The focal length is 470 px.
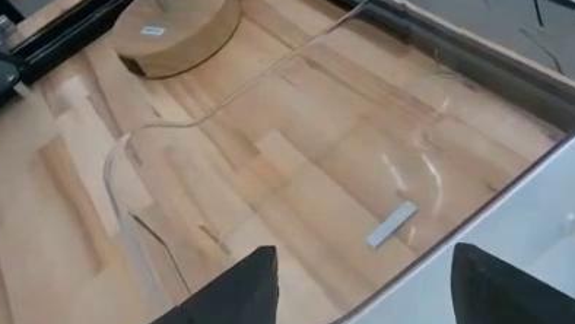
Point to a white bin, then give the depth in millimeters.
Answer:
[546,210], 226 millimeters

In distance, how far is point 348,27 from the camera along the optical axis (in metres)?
0.451

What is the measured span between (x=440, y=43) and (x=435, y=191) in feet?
0.434

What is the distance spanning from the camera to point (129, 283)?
35.6 centimetres

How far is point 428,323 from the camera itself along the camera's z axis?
8.88 inches

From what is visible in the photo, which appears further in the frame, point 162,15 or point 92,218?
point 162,15

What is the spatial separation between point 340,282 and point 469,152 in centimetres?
12.5

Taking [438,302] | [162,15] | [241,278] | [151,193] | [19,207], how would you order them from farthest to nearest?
[162,15], [19,207], [151,193], [438,302], [241,278]

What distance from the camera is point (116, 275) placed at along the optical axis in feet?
1.204

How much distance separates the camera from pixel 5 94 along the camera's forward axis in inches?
22.80

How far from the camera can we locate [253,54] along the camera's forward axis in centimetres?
47.8

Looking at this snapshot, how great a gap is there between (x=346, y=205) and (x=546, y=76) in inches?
6.25

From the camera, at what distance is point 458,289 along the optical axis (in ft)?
0.314

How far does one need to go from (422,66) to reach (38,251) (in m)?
0.358

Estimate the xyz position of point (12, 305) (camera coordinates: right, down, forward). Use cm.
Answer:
(-21.8, 11.5, 38.7)

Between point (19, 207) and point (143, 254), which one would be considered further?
point (19, 207)

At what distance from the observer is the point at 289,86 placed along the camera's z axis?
1.400 feet

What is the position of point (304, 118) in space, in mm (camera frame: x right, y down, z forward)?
(15, -35, 396)
